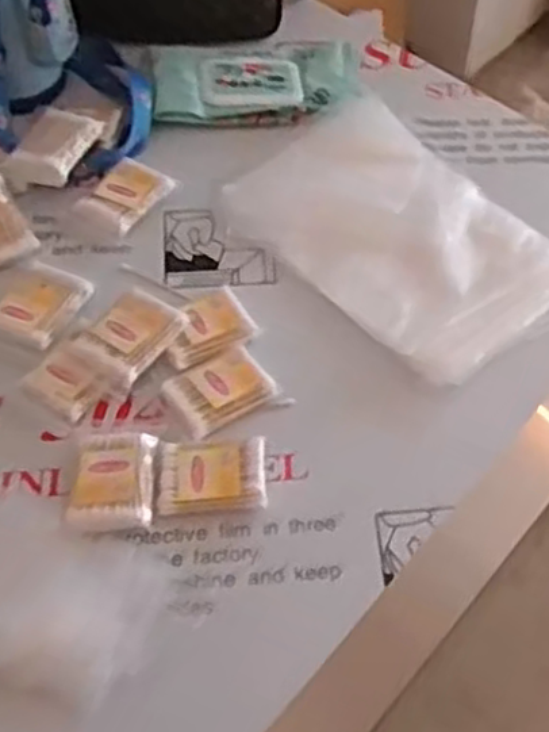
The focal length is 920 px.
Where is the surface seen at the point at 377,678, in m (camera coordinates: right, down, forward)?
(0.068, 0.204, 0.586)

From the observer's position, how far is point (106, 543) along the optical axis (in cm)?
63.4

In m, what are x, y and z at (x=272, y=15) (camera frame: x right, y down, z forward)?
(0.001, -0.350, 0.952)

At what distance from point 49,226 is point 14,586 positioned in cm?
32.5

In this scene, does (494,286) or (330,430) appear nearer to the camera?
(330,430)

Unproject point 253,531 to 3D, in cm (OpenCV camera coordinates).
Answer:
(-1.4, 11.6, 64.6)

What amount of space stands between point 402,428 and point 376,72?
1.331ft

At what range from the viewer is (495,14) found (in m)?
1.601

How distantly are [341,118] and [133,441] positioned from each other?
1.296 feet

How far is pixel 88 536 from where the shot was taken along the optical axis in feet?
2.083

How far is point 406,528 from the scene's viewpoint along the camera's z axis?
0.646 m

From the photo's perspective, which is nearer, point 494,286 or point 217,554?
point 217,554

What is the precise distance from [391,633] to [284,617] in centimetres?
7.2

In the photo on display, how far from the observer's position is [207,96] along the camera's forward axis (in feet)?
2.914

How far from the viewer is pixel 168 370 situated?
71.2 centimetres

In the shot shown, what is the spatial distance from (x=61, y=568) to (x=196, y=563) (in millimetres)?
88

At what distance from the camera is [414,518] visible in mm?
651

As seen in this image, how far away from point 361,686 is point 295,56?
2.050 ft

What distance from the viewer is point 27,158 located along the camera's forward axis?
83.2cm

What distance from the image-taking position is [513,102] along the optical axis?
1.526m

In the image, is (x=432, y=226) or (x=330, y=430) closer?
(x=330, y=430)
